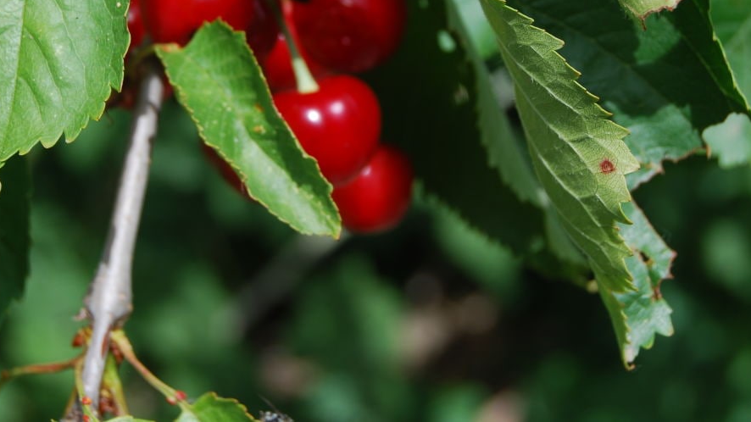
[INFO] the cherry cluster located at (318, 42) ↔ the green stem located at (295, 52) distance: 0.5 centimeters.
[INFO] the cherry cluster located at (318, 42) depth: 30.5 centimeters.
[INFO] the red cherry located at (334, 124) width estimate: 2.1 centimeters.
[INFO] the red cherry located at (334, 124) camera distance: 29.0 centimeters.
